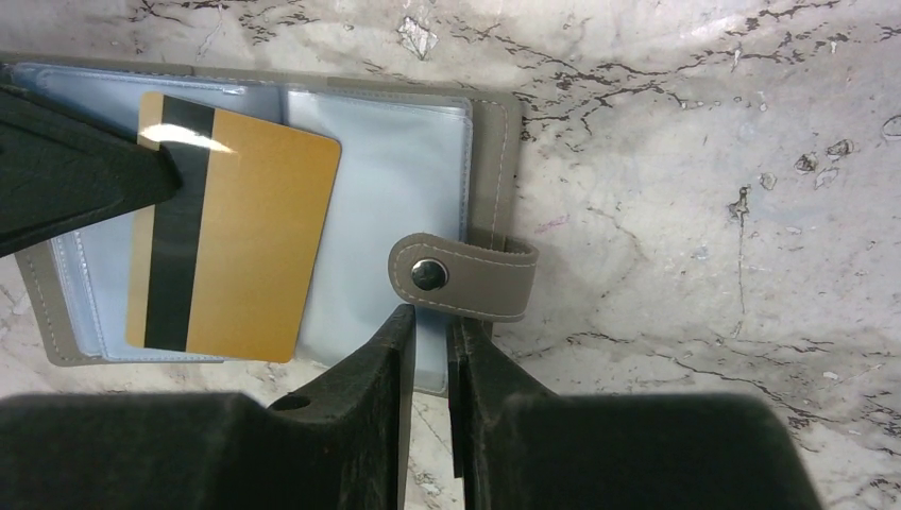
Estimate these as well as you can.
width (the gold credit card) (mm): 54
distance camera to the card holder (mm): 138
